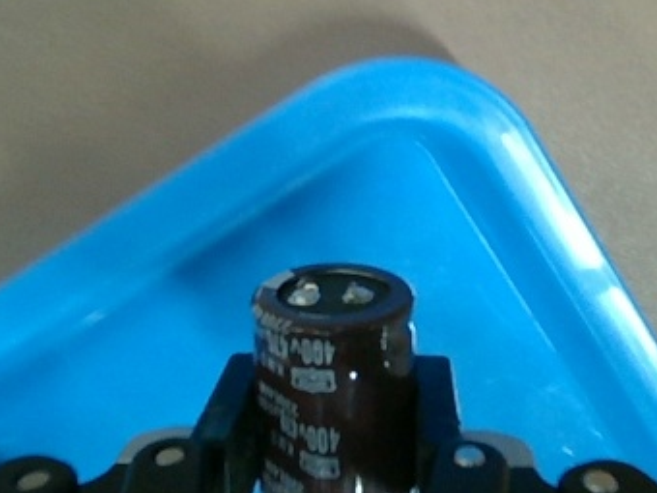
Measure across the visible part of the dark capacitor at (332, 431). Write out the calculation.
Physical size ~ 2.8 cm
Edge pixels: (263, 435), (417, 427)
Apparent size = sqrt((417 - 263)**2 + (435 - 427)**2) = 154 px
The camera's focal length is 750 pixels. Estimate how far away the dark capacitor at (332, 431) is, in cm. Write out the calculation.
Distance from the camera = focal length * physical size / apparent size = 750 * 2.8 / 154 = 13.6 cm
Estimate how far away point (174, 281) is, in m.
0.205
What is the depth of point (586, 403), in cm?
22.1
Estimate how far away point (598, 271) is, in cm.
17.9
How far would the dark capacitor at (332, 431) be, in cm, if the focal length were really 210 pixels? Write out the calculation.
Distance from the camera = focal length * physical size / apparent size = 210 * 2.8 / 154 = 3.8 cm
